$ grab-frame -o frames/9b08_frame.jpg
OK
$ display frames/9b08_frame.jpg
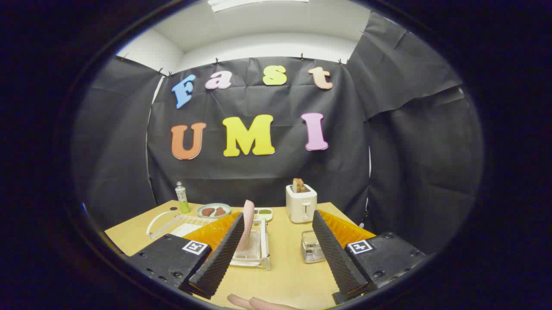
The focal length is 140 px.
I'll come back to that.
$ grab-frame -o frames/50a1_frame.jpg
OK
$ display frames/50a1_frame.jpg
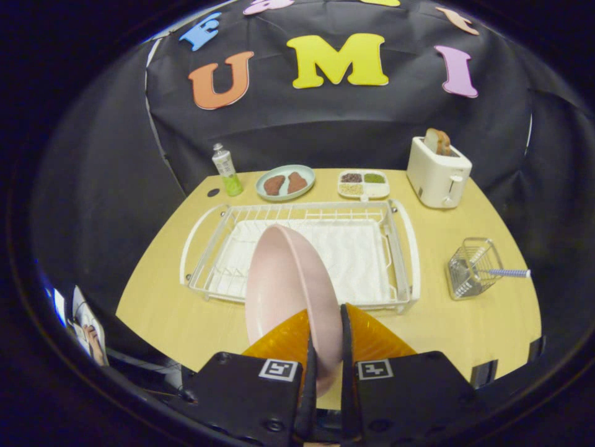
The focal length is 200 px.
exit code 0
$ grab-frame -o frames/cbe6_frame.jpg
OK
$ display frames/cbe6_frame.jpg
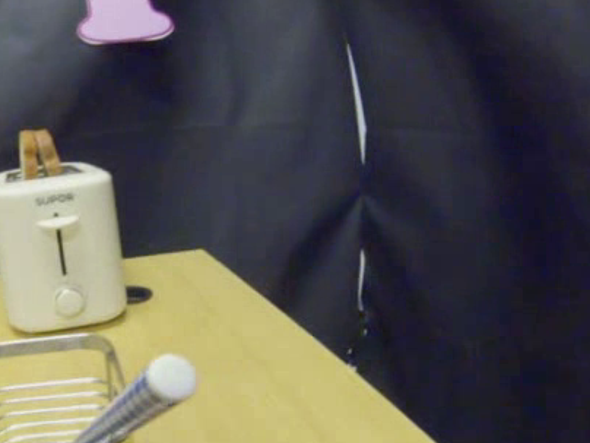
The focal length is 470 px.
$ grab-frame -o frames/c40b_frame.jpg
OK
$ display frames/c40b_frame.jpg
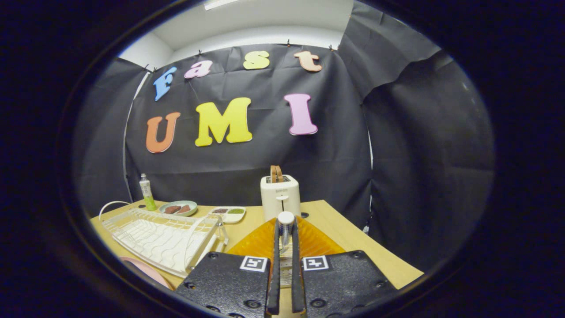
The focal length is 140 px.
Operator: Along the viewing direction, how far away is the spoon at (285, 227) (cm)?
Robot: 11.6
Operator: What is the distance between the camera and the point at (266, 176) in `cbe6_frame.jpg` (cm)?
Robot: 86.3
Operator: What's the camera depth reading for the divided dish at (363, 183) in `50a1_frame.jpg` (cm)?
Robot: 62.0
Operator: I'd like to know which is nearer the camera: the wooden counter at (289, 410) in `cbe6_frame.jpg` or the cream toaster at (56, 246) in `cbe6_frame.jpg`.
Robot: wooden counter
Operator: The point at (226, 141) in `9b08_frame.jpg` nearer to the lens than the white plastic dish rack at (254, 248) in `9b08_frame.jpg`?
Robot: no
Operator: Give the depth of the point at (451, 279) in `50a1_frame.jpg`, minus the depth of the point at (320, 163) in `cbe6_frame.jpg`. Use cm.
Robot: -62.0
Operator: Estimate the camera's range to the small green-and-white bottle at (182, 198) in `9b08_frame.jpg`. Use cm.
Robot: 60.9
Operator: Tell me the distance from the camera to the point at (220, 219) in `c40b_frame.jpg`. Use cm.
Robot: 33.6
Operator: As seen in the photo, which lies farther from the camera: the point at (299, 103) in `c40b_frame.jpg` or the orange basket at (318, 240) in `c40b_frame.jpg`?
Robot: point at (299, 103) in `c40b_frame.jpg`
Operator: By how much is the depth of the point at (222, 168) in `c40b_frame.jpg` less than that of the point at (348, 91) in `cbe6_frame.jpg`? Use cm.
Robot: 18.2
